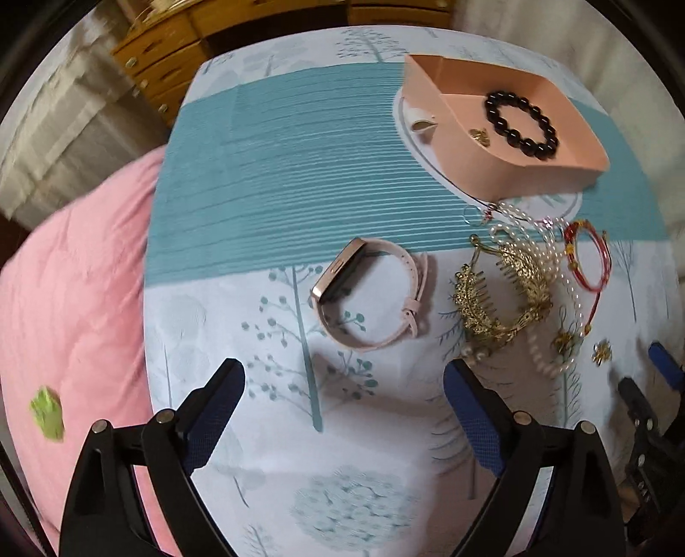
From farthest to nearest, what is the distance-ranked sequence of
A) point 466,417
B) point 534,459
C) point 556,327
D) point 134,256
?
point 134,256 > point 556,327 > point 466,417 > point 534,459

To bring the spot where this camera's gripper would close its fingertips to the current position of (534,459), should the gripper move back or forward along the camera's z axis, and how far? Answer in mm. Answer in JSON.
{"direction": "back", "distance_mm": 84}

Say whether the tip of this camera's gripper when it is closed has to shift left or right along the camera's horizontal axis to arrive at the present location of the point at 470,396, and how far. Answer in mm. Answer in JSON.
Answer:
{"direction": "right", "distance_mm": 47}

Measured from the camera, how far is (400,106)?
0.625ft

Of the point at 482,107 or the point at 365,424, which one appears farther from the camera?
the point at 482,107

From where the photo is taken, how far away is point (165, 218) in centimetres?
18.8

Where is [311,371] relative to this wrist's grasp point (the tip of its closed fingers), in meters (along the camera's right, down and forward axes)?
(-0.018, 0.015, 0.025)

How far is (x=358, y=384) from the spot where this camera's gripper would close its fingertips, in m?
0.032

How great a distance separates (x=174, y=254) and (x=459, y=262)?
0.212 metres

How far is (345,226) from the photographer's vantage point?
0.171 metres

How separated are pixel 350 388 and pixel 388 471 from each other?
64mm

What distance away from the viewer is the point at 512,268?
0.153m

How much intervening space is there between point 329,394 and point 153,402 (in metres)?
0.147

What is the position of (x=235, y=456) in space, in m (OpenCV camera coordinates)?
(-0.074, 0.116, 0.147)

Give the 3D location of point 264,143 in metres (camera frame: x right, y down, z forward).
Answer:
(-0.065, -0.125, 0.193)

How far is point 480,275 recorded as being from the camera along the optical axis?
0.157 metres

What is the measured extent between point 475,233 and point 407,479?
0.564ft

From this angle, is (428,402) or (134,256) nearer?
(428,402)

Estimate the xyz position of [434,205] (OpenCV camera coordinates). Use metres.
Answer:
(0.065, -0.059, 0.169)

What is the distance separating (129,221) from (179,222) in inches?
11.57

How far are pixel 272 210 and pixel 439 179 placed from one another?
0.123m

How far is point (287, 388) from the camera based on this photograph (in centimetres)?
15.4

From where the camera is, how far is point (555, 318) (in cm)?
14.6

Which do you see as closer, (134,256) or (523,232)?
(523,232)

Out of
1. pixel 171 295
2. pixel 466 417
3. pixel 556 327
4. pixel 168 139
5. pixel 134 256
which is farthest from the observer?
pixel 168 139

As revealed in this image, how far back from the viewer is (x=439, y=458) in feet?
0.450

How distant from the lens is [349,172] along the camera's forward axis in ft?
0.588
